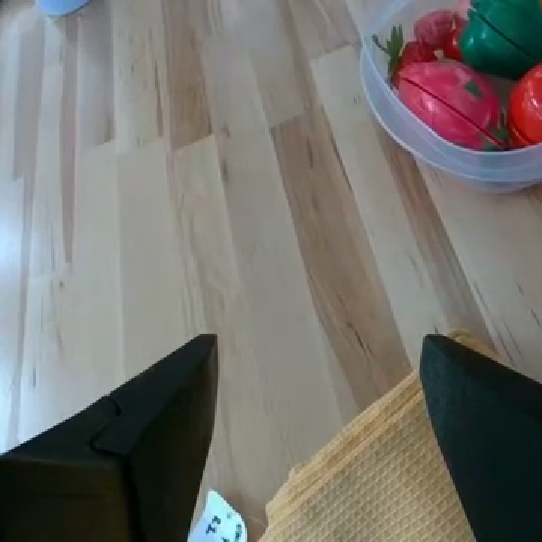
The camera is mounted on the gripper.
> distance gripper fingertips→the yellow cloth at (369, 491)? [millimetres]
The distance separating the yellow cloth from the fingertips is 132 mm.
